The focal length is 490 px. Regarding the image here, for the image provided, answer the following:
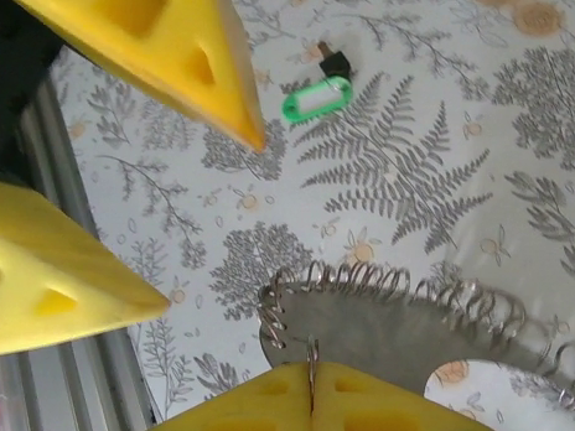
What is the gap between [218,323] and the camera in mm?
282

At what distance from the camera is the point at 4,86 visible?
0.408 ft

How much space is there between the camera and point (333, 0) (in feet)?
1.163

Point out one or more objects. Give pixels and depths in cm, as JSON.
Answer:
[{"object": "green key", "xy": [316, 99], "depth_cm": 31.6}, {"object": "table", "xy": [549, 129], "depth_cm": 26.9}]

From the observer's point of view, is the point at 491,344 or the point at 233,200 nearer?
the point at 491,344

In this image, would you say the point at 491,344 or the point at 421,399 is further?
the point at 491,344

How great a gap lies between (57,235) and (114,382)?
0.226 m

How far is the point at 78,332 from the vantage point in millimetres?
80

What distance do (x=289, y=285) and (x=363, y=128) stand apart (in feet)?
0.360

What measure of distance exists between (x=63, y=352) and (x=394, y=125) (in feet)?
0.820

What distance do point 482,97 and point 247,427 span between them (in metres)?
0.271

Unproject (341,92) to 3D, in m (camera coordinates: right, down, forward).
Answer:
(0.035, -0.080, 0.313)

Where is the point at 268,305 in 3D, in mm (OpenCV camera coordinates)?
(-11, 50, 275)

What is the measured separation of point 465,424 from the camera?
0.218 ft

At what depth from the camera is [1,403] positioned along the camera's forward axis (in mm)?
300

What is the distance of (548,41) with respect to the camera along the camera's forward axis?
0.290m

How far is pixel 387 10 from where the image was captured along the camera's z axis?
13.23 inches

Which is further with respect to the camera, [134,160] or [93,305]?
[134,160]
